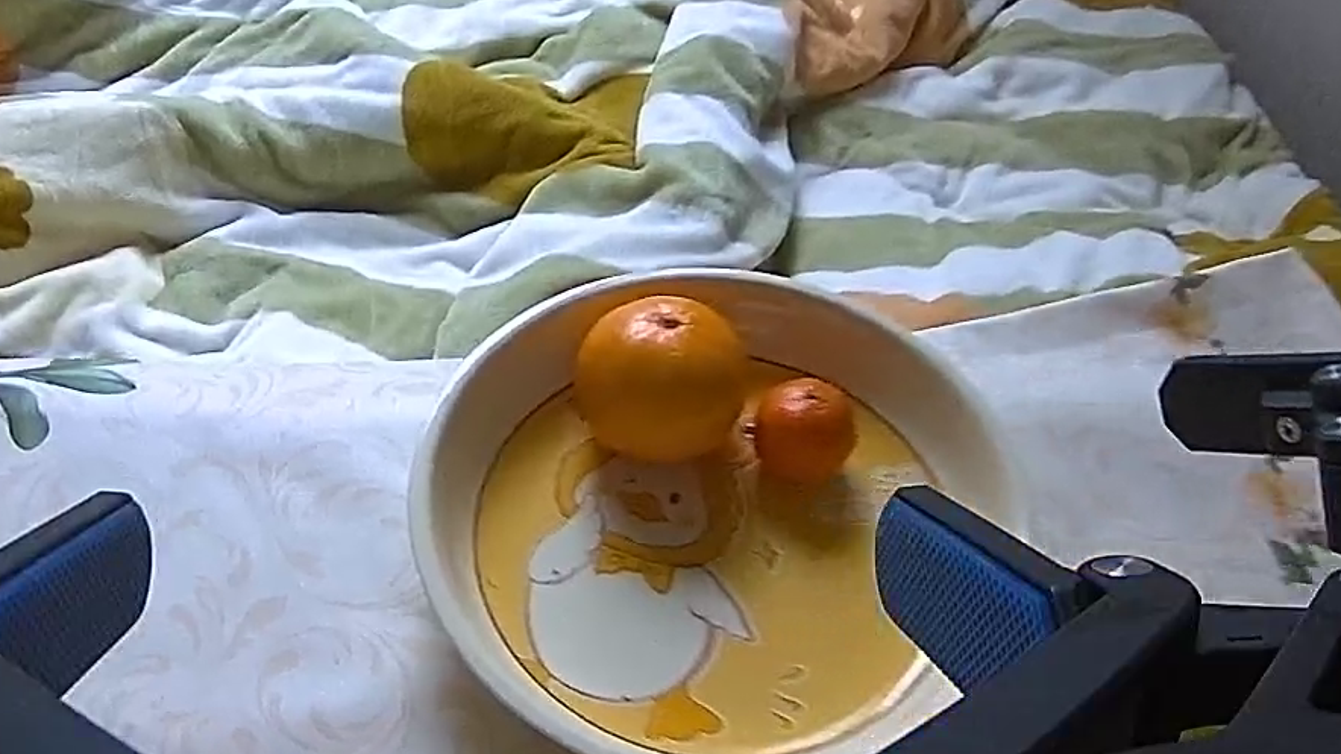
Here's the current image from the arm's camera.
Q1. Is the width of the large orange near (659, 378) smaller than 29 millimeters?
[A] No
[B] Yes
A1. A

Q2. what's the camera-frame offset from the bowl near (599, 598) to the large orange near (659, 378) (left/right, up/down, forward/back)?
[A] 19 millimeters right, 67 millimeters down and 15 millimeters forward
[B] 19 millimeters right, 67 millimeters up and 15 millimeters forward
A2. B

